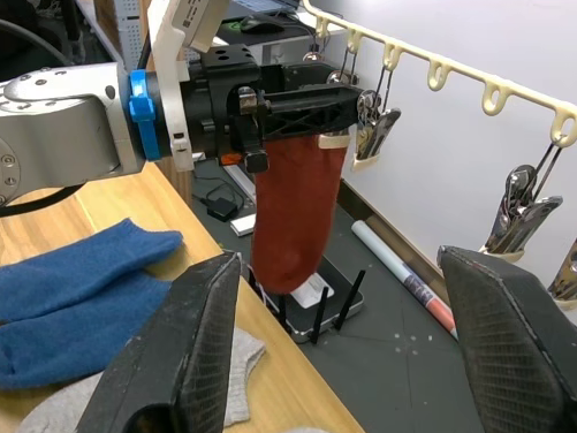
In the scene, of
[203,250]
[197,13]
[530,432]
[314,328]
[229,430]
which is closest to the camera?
[530,432]

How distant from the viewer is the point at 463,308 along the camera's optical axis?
9.3 cm

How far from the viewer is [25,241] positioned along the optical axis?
1.573ft

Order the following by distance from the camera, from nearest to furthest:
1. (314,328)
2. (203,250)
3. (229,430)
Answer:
(229,430) < (203,250) < (314,328)

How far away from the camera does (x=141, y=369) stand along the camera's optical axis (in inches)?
2.54

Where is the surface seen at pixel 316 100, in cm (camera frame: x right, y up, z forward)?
(1.7, 7.1, 27.7)

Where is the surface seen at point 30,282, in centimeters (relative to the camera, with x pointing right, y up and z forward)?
(-23.6, -6.1, 41.8)

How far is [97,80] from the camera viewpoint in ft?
0.814

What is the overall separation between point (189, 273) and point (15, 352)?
34.7 cm

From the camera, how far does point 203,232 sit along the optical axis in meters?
0.514

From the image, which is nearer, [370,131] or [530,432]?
[530,432]

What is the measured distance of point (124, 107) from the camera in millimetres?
248

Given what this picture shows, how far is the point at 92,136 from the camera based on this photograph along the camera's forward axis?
0.249 m

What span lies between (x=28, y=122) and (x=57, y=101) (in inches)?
0.73

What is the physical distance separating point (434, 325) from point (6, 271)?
3.477 ft

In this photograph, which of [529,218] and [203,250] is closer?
[529,218]

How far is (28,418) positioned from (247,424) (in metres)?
0.156

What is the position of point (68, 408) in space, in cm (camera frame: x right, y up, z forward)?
(-16.1, -14.0, 33.3)

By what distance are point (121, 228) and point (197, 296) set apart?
0.436 meters

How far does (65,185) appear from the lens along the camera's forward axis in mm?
257

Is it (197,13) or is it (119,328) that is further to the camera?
(119,328)

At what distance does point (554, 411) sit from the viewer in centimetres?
5.9

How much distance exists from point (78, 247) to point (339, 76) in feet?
1.046
